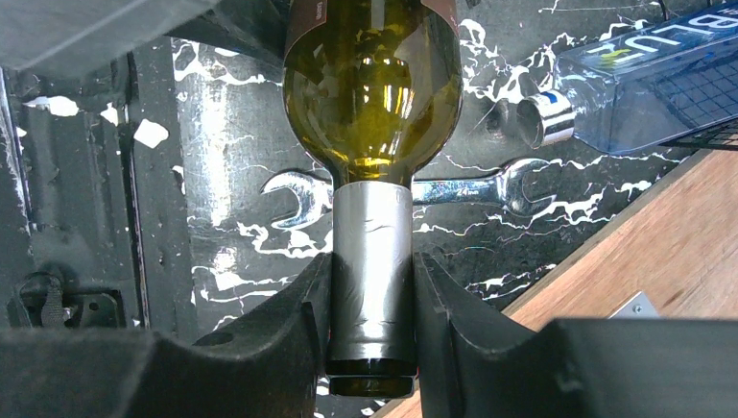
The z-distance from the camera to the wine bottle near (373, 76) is 14.2 cm.
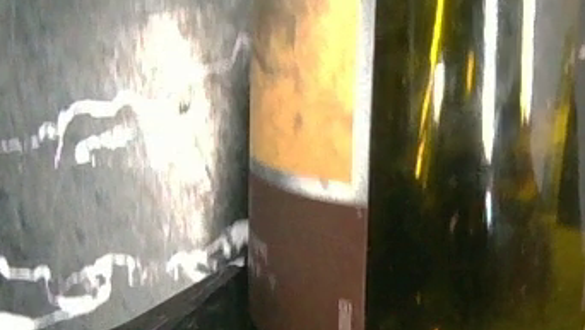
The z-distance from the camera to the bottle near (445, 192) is 10.2 cm.
